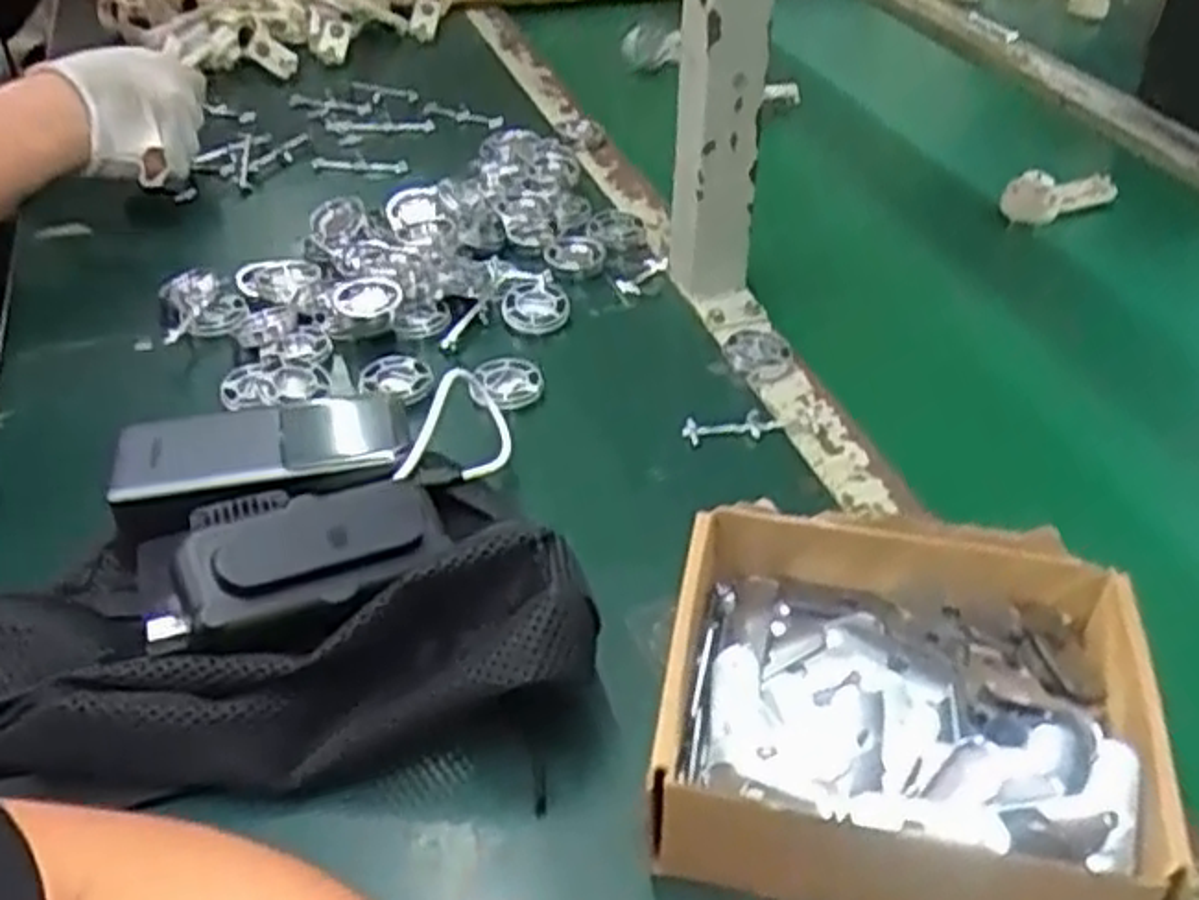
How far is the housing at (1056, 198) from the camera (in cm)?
79.7
